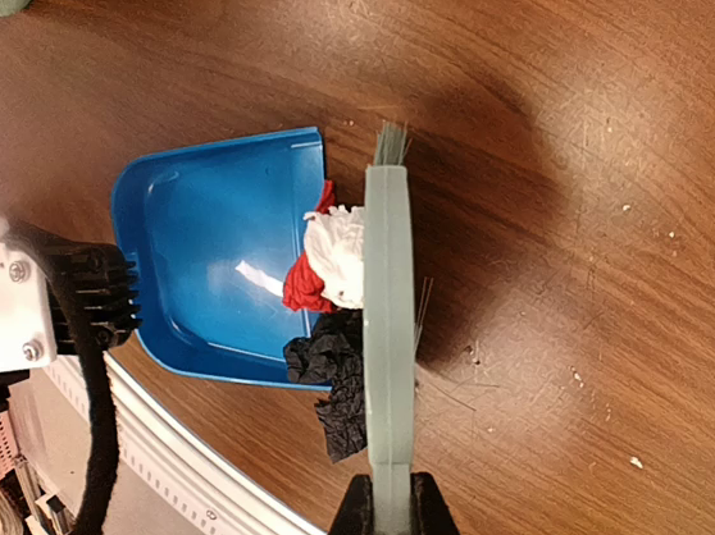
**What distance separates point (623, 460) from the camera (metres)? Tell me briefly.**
From the lens, point (623, 460) is about 0.168 metres away.

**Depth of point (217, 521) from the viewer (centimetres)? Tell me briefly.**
In camera coordinates, point (217, 521) has a depth of 32.1 centimetres.

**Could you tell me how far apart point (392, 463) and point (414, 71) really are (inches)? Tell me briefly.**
The segment joining point (392, 463) and point (414, 71) has a length of 5.6 inches.

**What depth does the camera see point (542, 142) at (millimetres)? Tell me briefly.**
The depth of point (542, 142) is 149 millimetres.

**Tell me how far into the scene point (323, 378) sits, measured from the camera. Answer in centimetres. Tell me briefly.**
Relative to the camera, point (323, 378) sits at a depth of 18.3 centimetres.

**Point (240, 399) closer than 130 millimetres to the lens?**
No.

